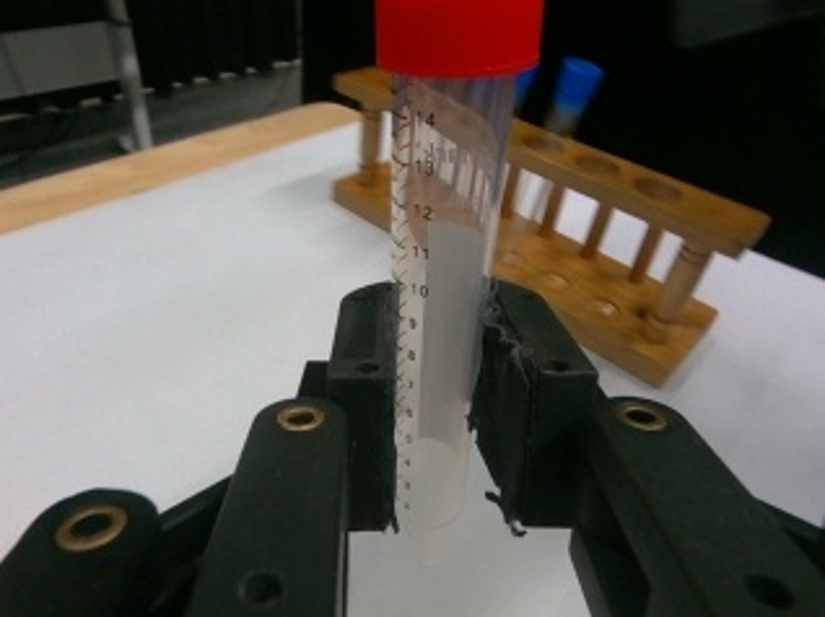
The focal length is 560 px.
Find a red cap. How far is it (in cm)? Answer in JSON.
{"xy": [460, 32], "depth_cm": 6.2}
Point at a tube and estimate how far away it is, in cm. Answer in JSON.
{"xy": [444, 312], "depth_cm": 8.1}
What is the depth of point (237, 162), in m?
0.428
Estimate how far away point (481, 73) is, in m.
0.063
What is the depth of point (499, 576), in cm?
19.8
